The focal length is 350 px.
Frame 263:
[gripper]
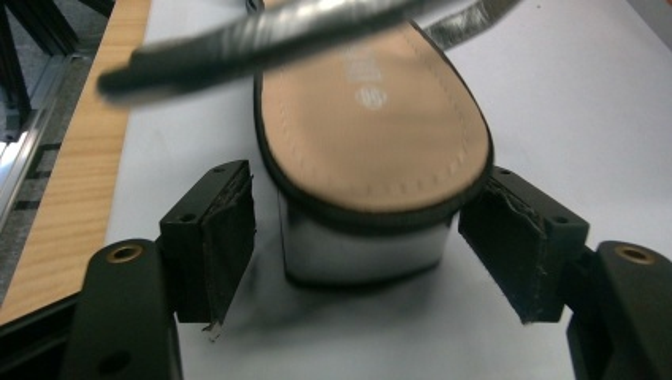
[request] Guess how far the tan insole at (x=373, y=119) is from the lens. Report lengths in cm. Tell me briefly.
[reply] About 7.6 centimeters.
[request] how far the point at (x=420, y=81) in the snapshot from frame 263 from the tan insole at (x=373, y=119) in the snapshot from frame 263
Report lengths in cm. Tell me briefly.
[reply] ~1.9 centimeters
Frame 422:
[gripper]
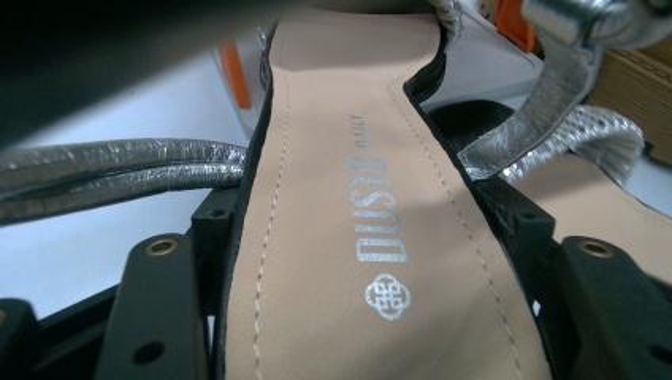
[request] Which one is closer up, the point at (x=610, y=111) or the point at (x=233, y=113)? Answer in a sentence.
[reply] The point at (x=610, y=111) is closest.
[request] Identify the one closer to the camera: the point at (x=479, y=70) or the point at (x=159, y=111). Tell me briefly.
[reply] The point at (x=159, y=111), I think.
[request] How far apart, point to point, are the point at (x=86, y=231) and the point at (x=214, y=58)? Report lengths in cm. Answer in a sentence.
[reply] I get 15.1 centimeters.
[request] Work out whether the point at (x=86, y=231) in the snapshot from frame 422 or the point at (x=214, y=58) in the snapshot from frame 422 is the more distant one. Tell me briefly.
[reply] The point at (x=214, y=58) in the snapshot from frame 422.
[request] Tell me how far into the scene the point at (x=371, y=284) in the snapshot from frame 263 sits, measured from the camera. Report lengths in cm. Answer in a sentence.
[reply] The point at (x=371, y=284) in the snapshot from frame 263 sits about 10.8 centimeters away.
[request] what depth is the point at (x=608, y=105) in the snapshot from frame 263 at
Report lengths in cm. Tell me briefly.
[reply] Somewhere near 15.4 centimeters.
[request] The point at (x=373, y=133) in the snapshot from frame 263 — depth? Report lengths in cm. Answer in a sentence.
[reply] I'd estimate 7.4 centimeters.
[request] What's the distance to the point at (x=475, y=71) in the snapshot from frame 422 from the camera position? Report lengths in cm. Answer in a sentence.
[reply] It's 25.5 centimeters away.
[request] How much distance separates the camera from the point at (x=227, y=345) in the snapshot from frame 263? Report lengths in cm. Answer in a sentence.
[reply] The camera is 9.8 centimeters from the point at (x=227, y=345) in the snapshot from frame 263.
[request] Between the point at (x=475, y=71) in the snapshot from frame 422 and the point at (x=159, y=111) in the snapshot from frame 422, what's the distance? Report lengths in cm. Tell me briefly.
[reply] Approximately 22.1 centimeters.
